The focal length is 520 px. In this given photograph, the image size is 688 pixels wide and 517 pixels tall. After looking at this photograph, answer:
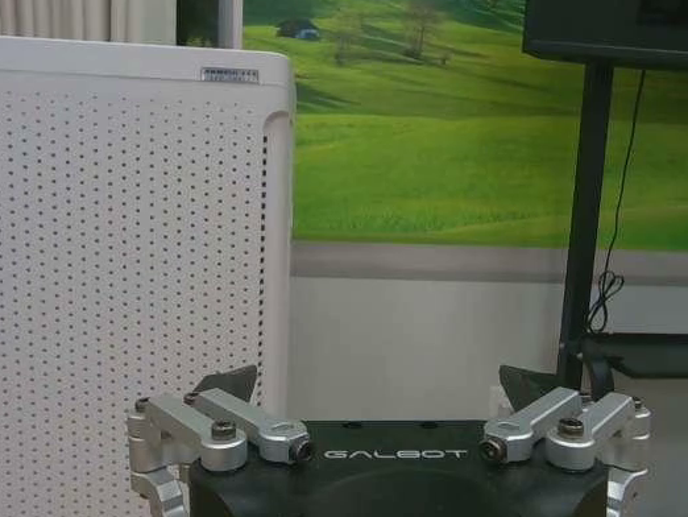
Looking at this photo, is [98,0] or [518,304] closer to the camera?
[98,0]

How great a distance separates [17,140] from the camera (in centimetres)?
63.6

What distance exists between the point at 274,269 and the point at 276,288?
0.025 meters

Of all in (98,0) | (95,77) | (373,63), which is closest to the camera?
(95,77)

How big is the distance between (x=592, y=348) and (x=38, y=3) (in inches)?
49.90

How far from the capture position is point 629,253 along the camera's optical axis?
123.2cm

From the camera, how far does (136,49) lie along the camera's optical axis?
24.81 inches

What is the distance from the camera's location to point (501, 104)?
1.173m

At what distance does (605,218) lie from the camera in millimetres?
1218

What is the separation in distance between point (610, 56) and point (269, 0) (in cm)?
70.0

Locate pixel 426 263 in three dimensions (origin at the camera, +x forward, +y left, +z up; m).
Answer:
(1.218, -0.193, -0.011)

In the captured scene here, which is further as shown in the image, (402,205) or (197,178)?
(402,205)

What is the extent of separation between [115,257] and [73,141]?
0.492 feet

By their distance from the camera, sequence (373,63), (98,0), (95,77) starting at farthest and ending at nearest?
(373,63), (98,0), (95,77)

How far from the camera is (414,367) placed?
4.113 feet

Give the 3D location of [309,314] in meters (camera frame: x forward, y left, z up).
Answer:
(1.226, 0.081, -0.131)

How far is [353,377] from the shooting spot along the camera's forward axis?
1252 millimetres

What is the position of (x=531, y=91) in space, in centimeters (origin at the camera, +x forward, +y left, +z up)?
(117.1, -42.6, 37.9)

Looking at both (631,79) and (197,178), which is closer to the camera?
(197,178)

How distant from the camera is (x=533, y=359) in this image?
1.261 m

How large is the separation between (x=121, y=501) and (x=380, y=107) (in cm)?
89.5

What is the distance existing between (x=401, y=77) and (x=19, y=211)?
2.666 feet

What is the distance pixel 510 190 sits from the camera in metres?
1.202
